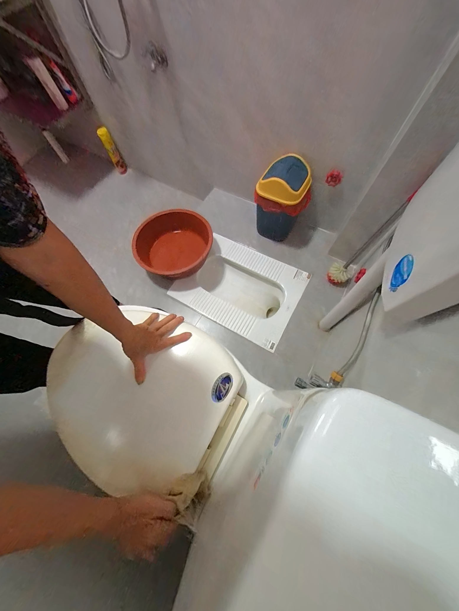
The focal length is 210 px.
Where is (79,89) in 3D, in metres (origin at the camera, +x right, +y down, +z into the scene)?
(-0.851, -1.229, 1.214)

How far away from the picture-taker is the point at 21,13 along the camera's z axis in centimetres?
92.4

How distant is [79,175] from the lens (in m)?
1.574

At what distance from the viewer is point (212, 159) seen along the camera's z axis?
121.8 centimetres

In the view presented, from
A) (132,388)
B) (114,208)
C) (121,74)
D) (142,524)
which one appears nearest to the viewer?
(142,524)

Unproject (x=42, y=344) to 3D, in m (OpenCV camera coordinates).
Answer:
(-0.545, 0.113, 0.622)

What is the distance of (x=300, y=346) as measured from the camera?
3.037 ft

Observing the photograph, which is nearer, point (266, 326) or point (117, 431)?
point (117, 431)

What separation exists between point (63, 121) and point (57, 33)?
0.410 meters

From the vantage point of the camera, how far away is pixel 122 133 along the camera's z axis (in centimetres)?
131.6

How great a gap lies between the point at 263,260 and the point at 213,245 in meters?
0.283

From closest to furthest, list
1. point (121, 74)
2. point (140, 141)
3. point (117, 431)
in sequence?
point (117, 431)
point (121, 74)
point (140, 141)

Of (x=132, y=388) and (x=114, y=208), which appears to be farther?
(x=114, y=208)

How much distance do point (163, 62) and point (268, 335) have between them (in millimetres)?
1223

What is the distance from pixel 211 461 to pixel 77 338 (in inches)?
16.22

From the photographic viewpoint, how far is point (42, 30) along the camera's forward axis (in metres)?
0.984

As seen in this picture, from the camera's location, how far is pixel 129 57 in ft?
2.989

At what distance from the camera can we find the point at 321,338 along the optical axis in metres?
0.915

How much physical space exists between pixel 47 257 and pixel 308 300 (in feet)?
3.099

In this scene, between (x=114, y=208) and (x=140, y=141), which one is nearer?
(x=140, y=141)

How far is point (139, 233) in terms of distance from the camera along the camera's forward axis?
113.4cm

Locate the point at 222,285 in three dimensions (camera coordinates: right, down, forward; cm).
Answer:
(-3.9, -11.1, 118.9)

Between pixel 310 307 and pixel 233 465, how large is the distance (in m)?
0.734
